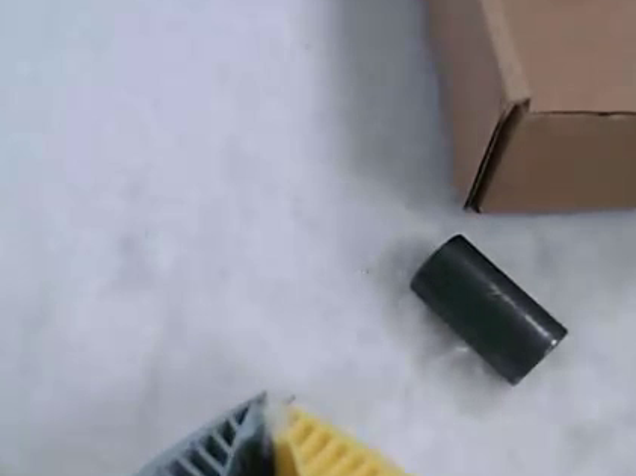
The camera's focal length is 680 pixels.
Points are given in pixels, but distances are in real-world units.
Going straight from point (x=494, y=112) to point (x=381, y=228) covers 4.7 centimetres.
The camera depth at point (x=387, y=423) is 16.5 centimetres.
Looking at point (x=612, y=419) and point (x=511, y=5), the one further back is point (x=511, y=5).
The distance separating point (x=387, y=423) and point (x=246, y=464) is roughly 6.2 centimetres.
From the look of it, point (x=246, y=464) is 11.1 centimetres from the camera.
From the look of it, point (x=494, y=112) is 15.8 centimetres from the camera.
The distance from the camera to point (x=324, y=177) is 19.9 centimetres.
